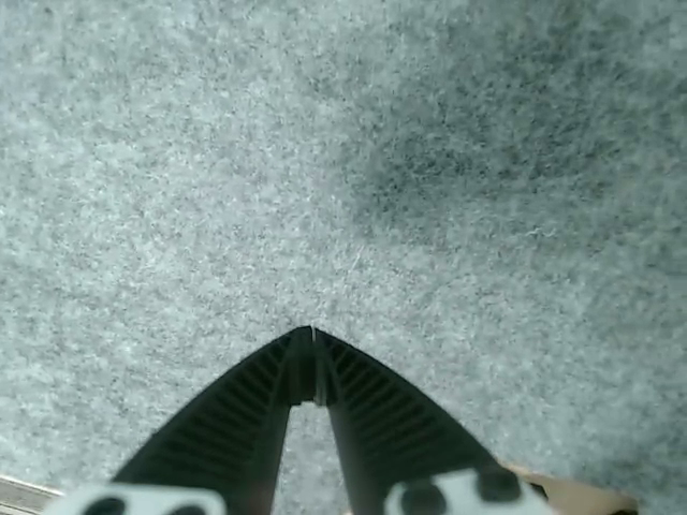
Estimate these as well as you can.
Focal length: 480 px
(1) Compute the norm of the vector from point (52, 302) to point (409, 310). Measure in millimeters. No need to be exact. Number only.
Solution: 128
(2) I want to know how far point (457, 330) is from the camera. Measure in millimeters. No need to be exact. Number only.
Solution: 179
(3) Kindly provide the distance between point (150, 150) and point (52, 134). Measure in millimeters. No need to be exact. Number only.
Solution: 30
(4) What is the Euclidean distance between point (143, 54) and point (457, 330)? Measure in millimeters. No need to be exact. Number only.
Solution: 138
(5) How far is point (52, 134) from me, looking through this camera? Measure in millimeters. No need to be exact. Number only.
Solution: 152
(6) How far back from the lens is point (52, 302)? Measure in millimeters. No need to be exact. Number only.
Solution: 173
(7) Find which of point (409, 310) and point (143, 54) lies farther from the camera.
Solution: point (409, 310)
